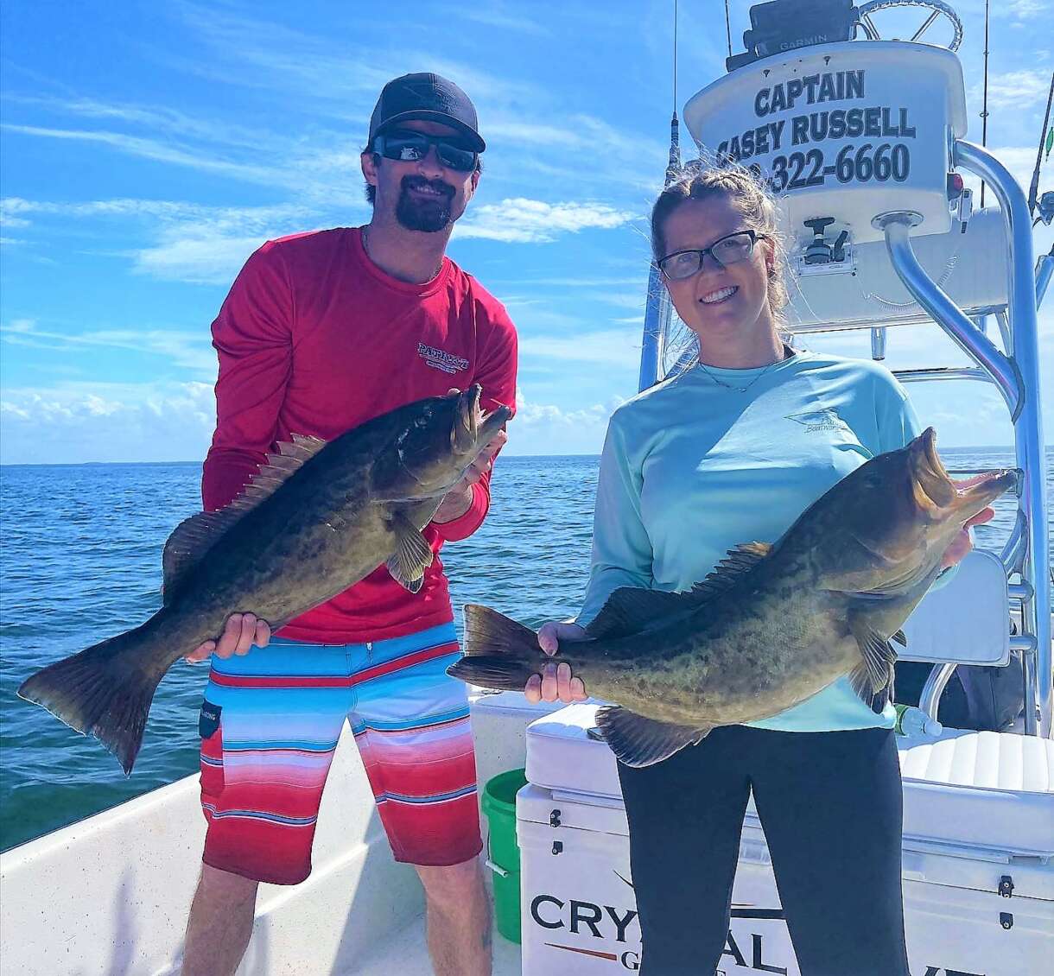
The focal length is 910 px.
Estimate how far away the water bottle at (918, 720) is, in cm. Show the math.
Edges: (894, 725), (942, 726)
Physical size ≈ 18.2 cm
Size in the image = √((942 − 894)² + (726 − 725)²) = 48 px
Distance from the camera = focal length × physical size ÷ size in the image = 910 × 18.2 ÷ 48 = 345.0 cm
